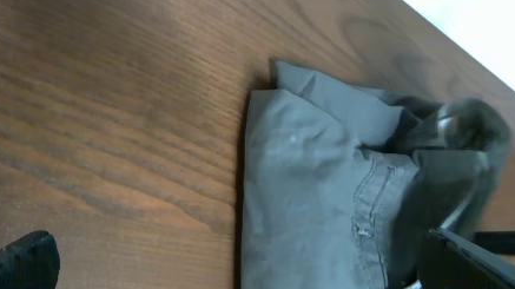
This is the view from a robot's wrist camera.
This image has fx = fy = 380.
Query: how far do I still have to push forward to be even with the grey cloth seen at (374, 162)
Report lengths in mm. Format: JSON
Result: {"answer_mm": 258}
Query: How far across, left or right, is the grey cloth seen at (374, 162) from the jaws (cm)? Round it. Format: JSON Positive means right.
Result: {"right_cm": 14}
